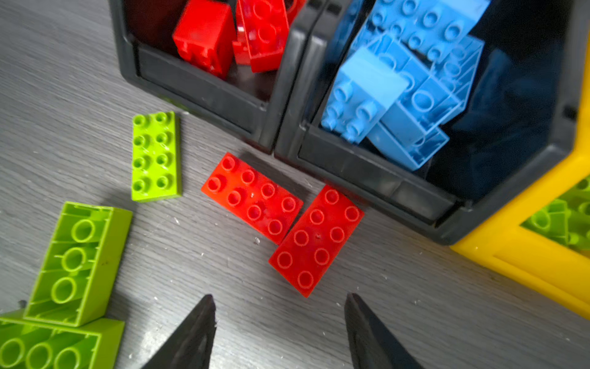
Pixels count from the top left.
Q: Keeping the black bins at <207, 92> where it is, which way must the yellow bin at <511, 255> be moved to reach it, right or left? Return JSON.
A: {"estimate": "left"}
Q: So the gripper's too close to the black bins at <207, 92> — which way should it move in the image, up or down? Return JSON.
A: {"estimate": "down"}
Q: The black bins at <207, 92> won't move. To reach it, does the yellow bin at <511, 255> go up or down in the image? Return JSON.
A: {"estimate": "up"}
